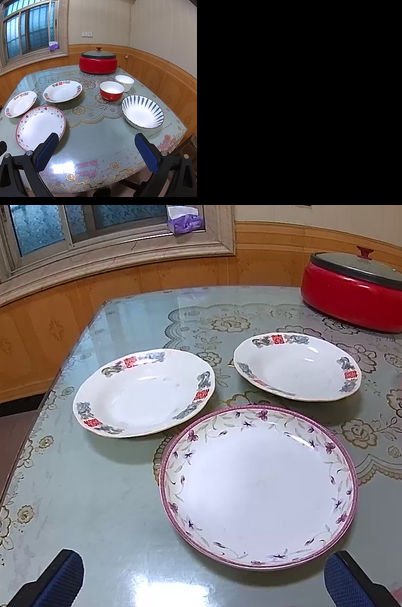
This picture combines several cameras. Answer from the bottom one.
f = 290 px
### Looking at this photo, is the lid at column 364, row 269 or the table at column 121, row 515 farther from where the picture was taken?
The lid.

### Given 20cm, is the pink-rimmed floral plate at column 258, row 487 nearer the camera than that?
No.

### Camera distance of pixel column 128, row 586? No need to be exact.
22cm.

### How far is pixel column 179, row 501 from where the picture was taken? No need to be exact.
27cm.

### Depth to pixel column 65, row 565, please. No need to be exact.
8cm.

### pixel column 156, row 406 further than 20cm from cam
Yes.

